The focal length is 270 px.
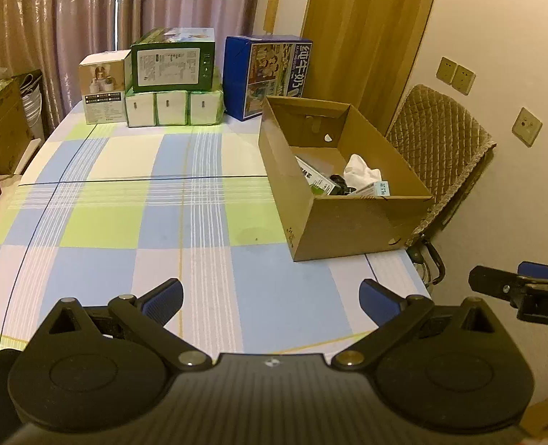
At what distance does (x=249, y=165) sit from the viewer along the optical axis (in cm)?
56.5

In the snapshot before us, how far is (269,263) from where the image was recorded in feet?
1.318

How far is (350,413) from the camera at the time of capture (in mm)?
43

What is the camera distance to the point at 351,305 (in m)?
0.369

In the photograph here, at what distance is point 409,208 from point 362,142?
0.240m

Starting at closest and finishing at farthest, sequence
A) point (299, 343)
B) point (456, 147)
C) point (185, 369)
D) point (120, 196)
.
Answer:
point (185, 369)
point (299, 343)
point (120, 196)
point (456, 147)

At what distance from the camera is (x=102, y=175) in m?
0.471

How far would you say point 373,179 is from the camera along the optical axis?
1.627 feet

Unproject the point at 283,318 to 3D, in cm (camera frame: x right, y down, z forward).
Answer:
(1.3, 12.8, 34.2)

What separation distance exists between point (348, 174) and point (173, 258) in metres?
0.358

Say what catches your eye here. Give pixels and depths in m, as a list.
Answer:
- green box [172, 64]: 0.518 m
- crumpled white cloth [362, 172]: 0.506 m
- blue milk carton case [266, 77]: 0.657 m
- small teal packet [380, 189]: 0.375 m
- quilted chair [438, 156]: 0.777 m
- white box [102, 88]: 0.525 m

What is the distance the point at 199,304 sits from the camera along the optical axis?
1.096 ft

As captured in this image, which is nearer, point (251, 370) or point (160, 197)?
point (251, 370)

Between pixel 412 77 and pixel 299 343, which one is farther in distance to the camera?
pixel 412 77

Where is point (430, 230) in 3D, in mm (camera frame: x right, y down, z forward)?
(605, 35, 919)

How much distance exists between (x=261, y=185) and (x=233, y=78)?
0.328 metres

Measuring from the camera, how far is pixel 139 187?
0.468 meters

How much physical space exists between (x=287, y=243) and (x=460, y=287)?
0.762m
